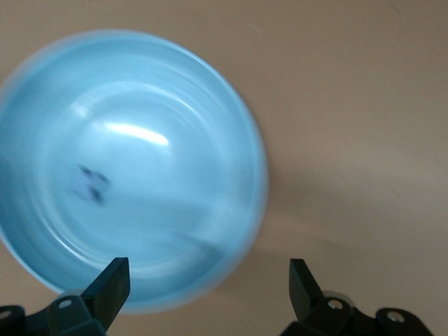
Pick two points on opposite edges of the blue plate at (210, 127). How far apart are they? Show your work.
Real size ≈ 20.0 cm
Edge pixels: (134, 33), (134, 312)
Apparent size = 312 − 33 = 279 px
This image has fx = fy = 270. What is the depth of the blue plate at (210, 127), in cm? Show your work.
Depth = focal length × real size ÷ apparent size = 270 × 20.0 ÷ 279 = 19.4 cm
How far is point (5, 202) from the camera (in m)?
0.197
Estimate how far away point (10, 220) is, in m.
0.198
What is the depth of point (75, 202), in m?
0.213
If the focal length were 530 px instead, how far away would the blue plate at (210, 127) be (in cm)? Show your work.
Depth = focal length × real size ÷ apparent size = 530 × 20.0 ÷ 279 = 38.0 cm
